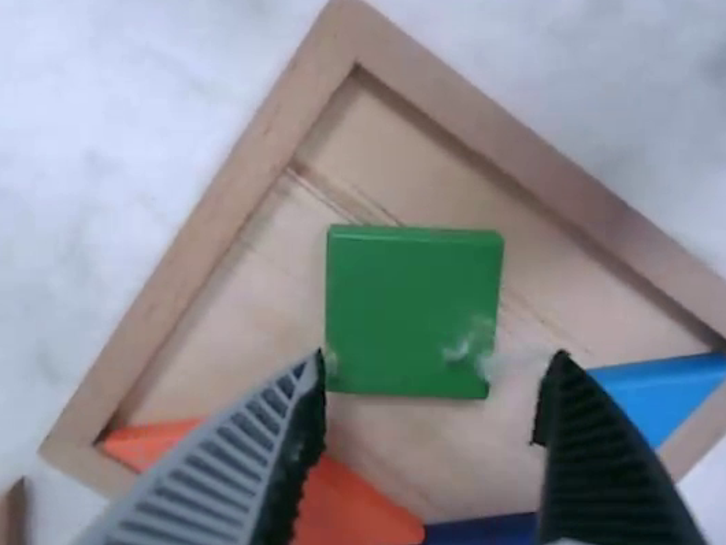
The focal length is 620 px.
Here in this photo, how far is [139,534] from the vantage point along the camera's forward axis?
0.083m

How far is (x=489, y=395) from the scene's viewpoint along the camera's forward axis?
0.147 metres

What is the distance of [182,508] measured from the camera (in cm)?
8.7

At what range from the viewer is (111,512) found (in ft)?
0.283

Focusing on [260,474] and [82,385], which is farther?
[82,385]

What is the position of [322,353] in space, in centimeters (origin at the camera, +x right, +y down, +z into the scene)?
(-0.9, 1.8, 13.6)

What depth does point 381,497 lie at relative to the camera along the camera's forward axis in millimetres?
153

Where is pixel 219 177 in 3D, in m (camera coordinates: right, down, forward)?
(-0.031, -0.020, 0.133)

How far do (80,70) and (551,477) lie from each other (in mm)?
119

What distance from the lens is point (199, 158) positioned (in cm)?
13.3

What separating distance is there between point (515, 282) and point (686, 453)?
56 mm

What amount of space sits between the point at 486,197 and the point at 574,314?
1.33 inches

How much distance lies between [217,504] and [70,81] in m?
0.093

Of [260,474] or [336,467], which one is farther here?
[336,467]

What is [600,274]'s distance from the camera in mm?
137

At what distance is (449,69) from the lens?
0.124 metres

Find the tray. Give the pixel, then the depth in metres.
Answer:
(243, 170), 0.132 metres
